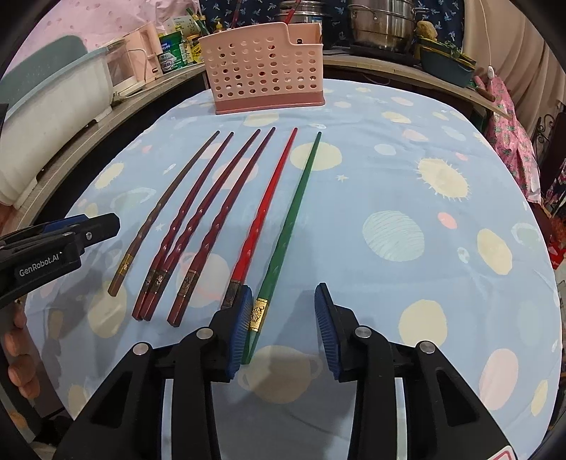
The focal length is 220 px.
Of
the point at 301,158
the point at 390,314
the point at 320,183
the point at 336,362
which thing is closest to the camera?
the point at 336,362

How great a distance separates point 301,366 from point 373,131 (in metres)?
0.261

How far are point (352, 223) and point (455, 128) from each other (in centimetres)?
31.4

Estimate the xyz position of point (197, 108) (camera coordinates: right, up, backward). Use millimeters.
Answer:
(-175, 260, -361)

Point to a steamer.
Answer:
[383, 25]

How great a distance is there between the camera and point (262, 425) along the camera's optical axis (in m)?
0.084

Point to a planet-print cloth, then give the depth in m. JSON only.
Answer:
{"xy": [406, 197], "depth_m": 0.165}

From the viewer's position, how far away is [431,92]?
0.511m

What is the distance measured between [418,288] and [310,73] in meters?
0.316

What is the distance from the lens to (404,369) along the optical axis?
6.2 cm

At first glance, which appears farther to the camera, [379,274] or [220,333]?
[379,274]

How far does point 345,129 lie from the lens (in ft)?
0.785

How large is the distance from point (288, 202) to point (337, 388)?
13.7cm

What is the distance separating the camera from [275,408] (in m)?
0.090

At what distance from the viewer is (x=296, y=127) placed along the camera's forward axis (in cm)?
24.8

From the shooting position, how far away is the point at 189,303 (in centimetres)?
13.0

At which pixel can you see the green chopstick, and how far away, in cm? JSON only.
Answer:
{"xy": [287, 233], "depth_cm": 15.4}

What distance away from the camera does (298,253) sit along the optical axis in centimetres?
14.5

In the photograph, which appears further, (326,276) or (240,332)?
(326,276)

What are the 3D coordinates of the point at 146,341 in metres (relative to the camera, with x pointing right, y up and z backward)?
(-0.093, -0.070, -0.115)
